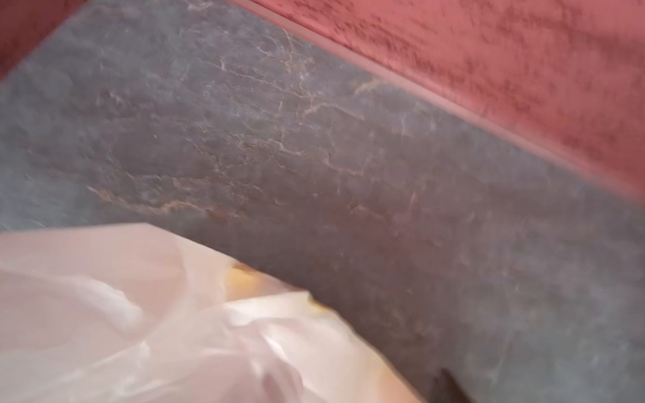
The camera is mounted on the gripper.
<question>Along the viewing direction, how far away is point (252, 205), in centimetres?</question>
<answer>36.2cm</answer>
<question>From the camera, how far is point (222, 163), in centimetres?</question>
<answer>38.3cm</answer>
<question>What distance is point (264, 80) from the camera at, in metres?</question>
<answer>0.421m</answer>
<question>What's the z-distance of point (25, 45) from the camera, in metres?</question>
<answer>0.514m</answer>
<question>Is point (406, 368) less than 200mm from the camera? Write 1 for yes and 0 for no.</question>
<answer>0</answer>
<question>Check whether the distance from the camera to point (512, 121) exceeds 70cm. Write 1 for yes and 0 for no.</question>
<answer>0</answer>
